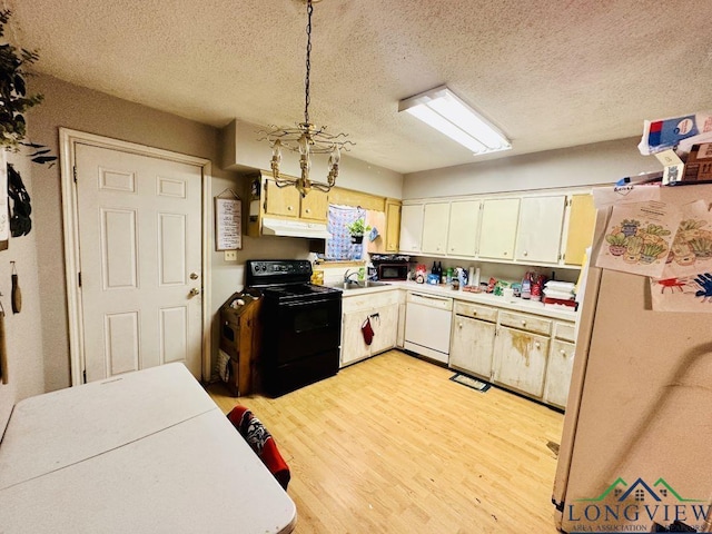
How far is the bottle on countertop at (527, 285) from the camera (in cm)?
314.4
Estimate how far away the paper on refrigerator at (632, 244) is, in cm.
98.3
